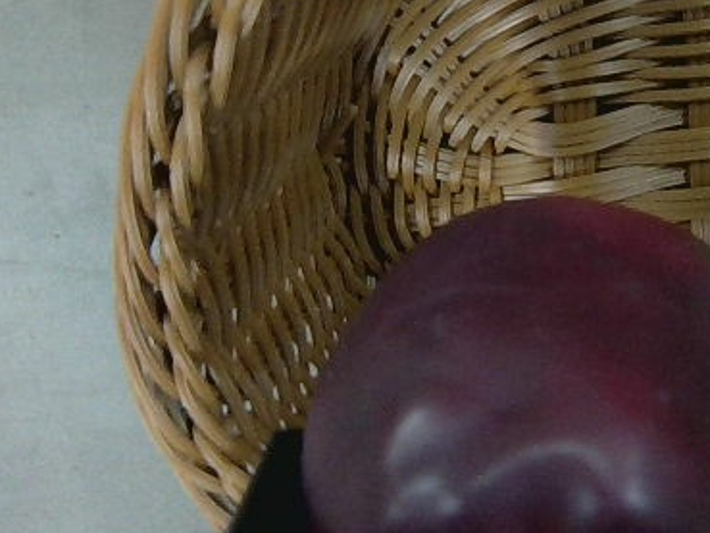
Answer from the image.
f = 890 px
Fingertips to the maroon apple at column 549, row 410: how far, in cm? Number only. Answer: 4.8
